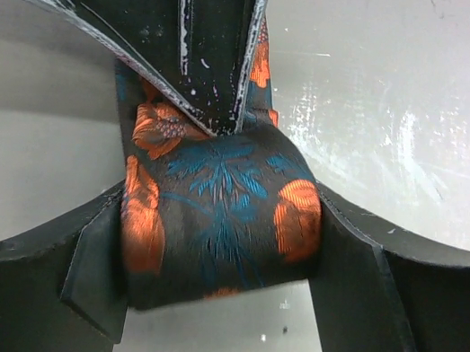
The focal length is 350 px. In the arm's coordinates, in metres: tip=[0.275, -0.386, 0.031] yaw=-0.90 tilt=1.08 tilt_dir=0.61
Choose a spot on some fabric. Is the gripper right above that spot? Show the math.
Fabric: pixel (221, 212)
Where the gripper would land: (218, 182)
Error right in the image ≈ -0.004 m
Error up in the image ≈ -0.012 m
Image right, in the arm's axes = (cos(yaw), sin(yaw)) = (cos(-0.90), sin(-0.90)) = (0.622, -0.783)
Image up, in the arm's axes = (-sin(yaw), cos(yaw)) = (0.783, 0.622)
Move = error right × image right + error up × image up = -0.004 × (0.622, -0.783) + (-0.012) × (0.783, 0.622) = (-0.012, -0.004) m
Target = tip + move = (0.275, -0.386) + (-0.012, -0.004) = (0.263, -0.390) m
Distance to move = √((-0.012)² + (-0.004)²) = 0.013 m
Lined up (within 0.02 m)? 0.013 < 0.02, so yes
